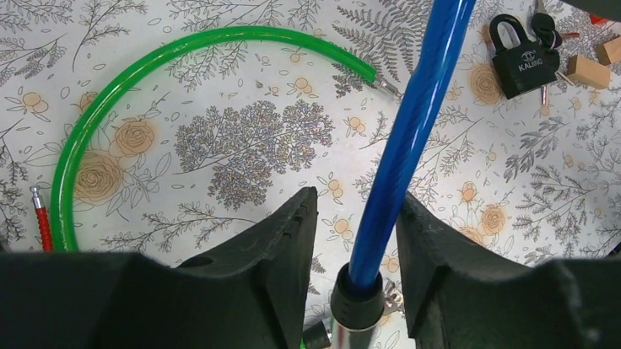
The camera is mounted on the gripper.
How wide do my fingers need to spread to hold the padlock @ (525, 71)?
5.1 centimetres
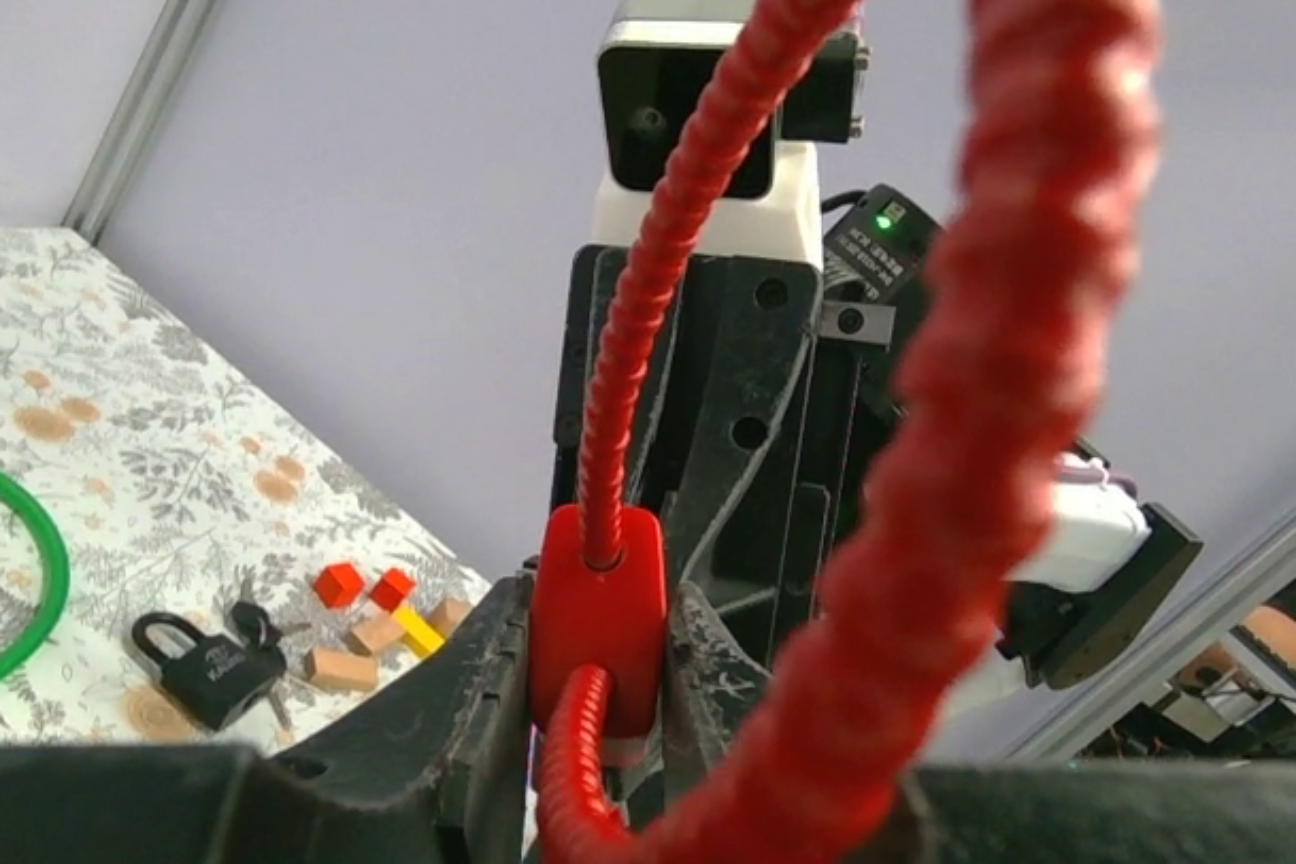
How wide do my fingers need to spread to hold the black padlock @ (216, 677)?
4.6 centimetres
